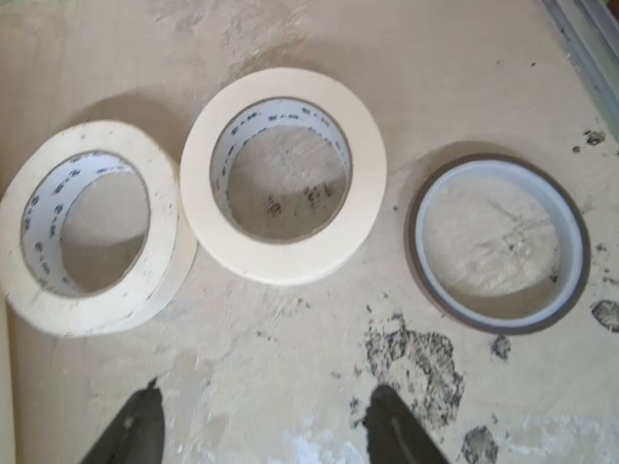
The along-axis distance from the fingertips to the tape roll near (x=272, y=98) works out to 7.0in.
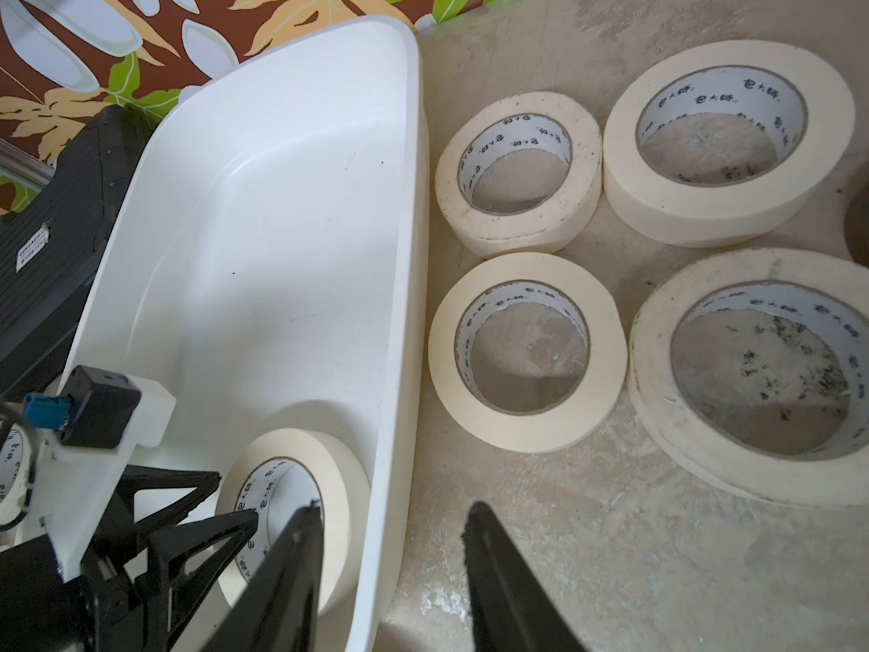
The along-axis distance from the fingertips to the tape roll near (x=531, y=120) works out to 10.2in.
